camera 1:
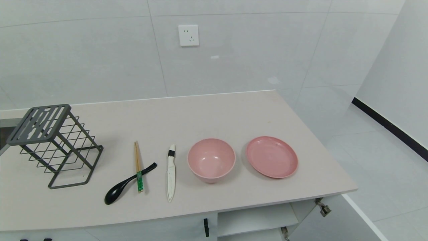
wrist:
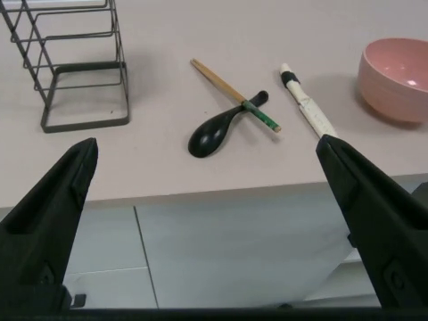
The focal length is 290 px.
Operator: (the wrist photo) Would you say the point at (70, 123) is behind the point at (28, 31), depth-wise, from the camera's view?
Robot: nope
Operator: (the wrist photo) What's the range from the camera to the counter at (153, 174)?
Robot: ~0.33 metres
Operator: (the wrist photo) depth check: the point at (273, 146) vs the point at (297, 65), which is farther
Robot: the point at (297, 65)
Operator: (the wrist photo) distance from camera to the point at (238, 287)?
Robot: ~0.62 metres
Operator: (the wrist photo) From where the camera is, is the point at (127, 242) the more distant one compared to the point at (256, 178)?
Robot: yep
